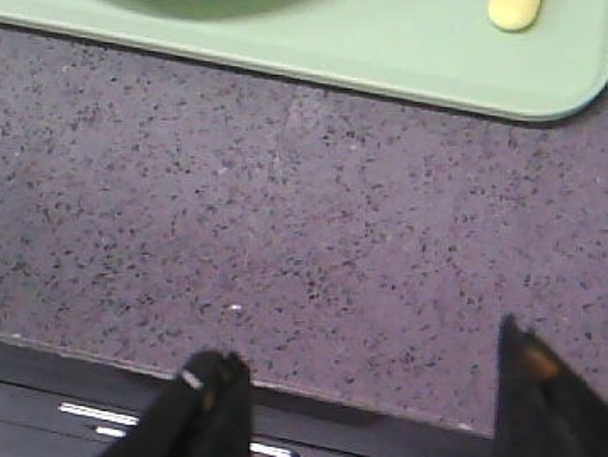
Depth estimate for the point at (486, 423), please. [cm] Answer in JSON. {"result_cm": 29.9}
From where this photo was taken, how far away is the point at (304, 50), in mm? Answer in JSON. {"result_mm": 368}
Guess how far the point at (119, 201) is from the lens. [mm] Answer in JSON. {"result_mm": 347}
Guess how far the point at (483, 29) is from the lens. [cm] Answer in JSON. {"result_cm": 36.5}
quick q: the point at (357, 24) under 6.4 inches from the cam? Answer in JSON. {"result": false}
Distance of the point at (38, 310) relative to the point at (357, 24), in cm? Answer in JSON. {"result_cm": 18.0}
